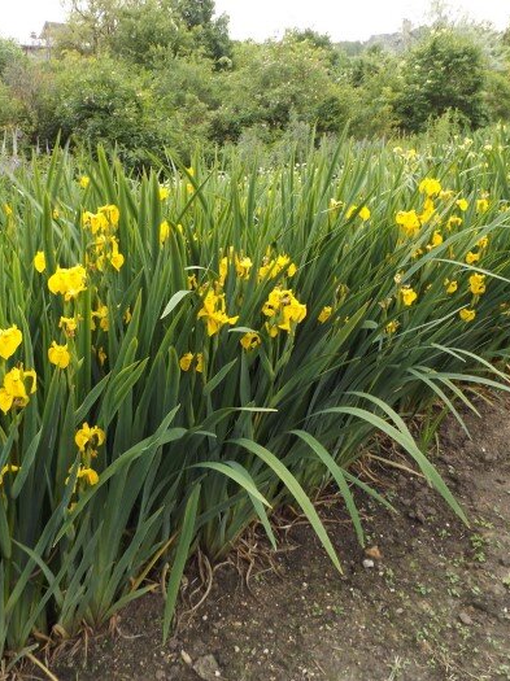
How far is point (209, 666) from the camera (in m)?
1.120
